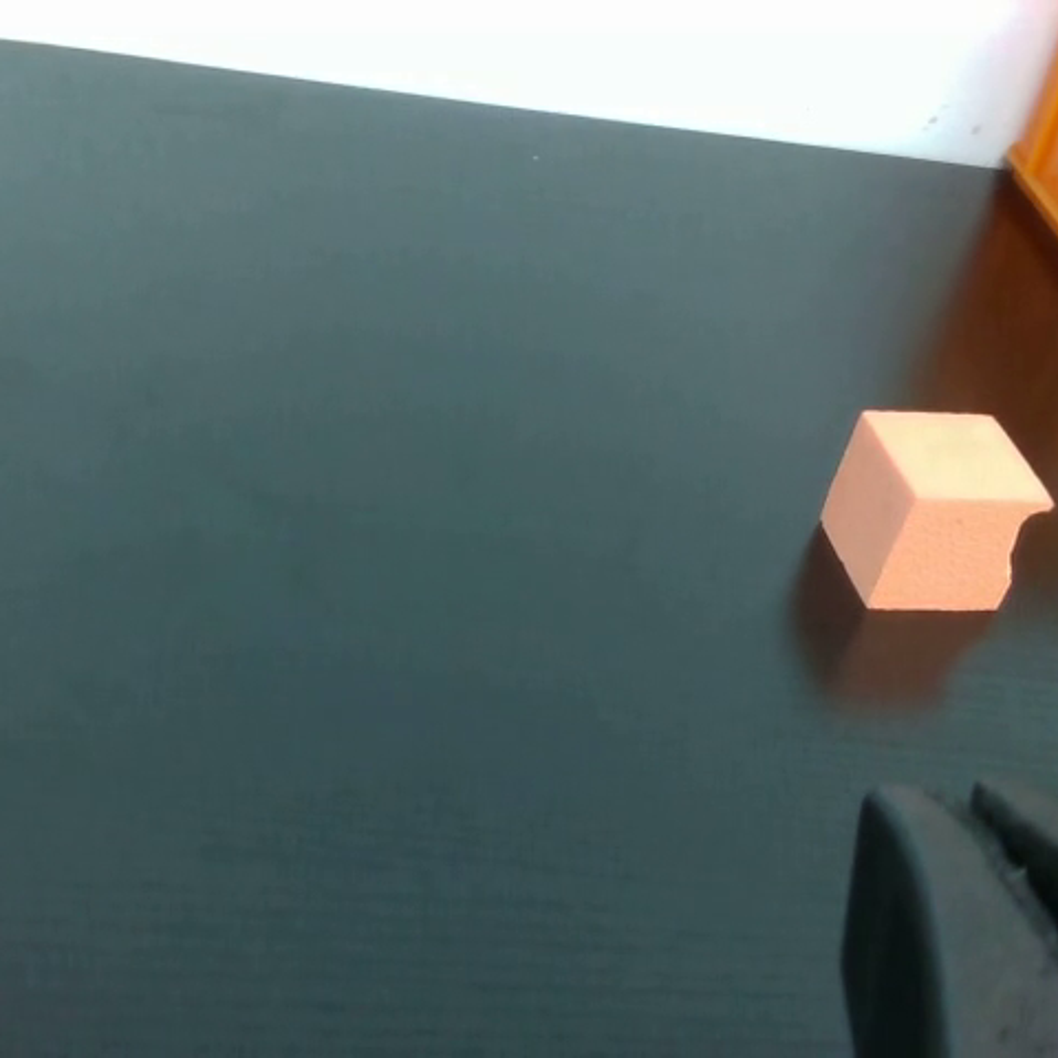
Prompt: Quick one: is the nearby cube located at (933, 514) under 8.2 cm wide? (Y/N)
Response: Y

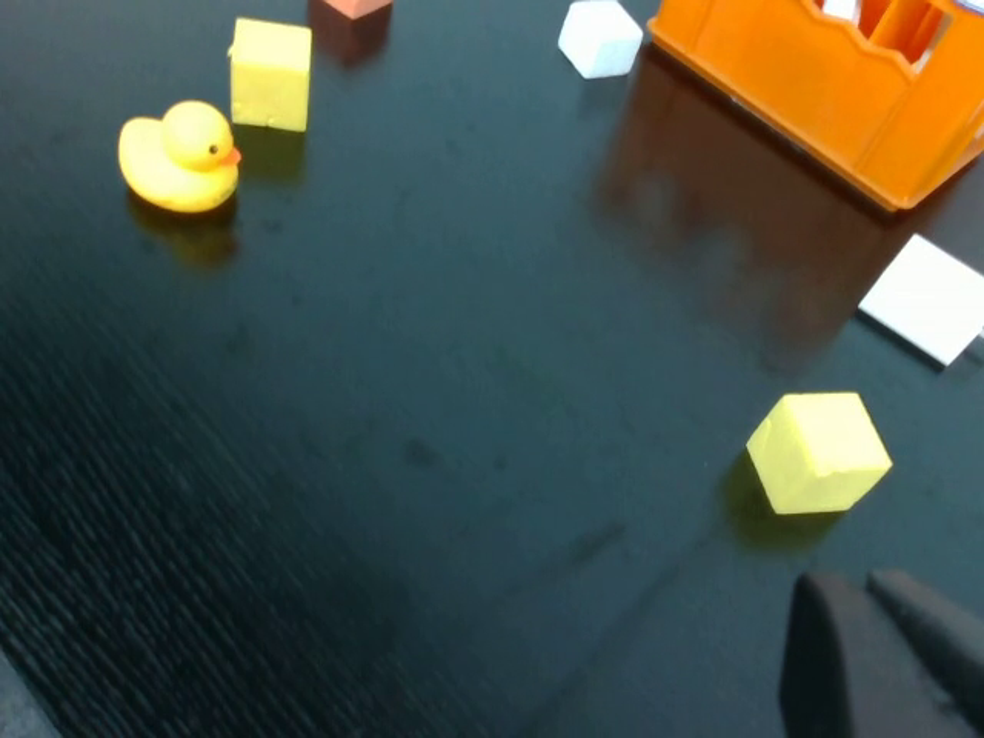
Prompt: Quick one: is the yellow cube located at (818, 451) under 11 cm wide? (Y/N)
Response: Y

